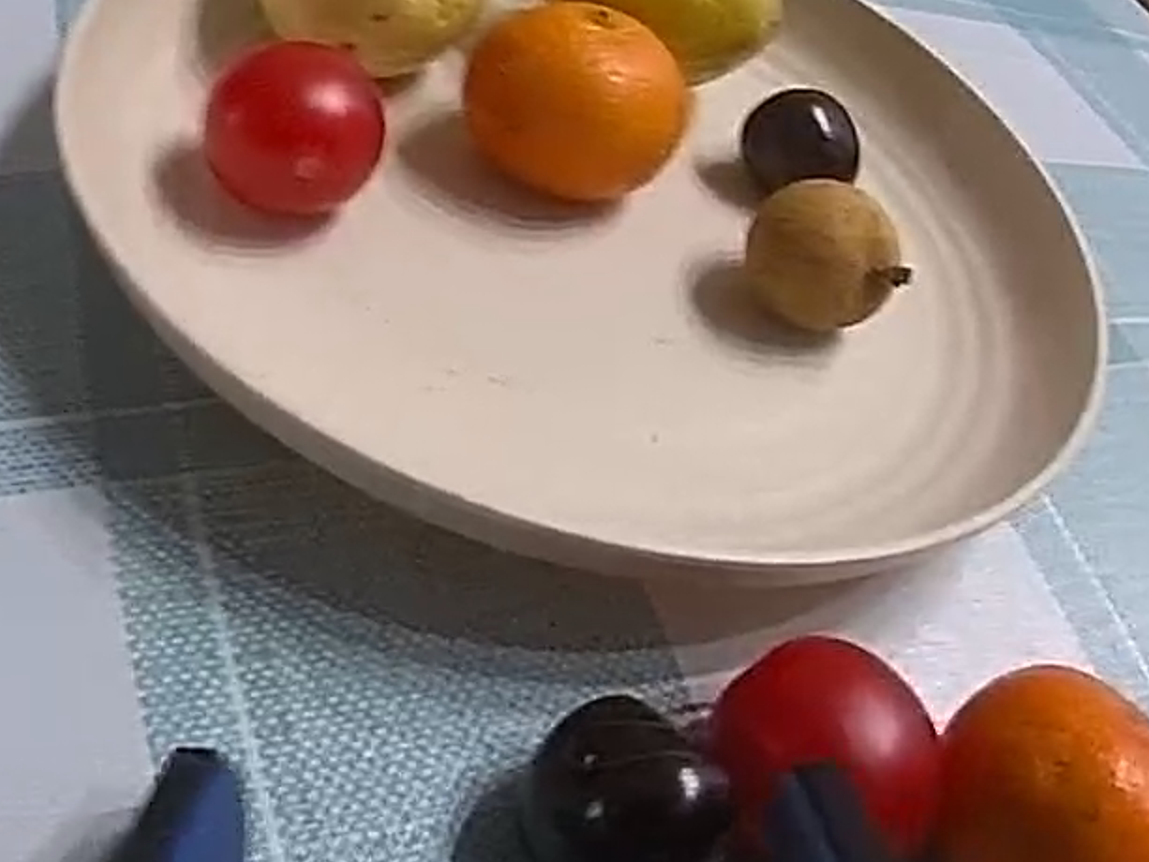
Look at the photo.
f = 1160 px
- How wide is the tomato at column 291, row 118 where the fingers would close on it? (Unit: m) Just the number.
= 0.029
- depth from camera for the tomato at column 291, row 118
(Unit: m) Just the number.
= 0.174
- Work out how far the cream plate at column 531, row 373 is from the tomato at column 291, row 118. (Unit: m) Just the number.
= 0.056
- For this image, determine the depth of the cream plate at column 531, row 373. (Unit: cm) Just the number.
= 18.4
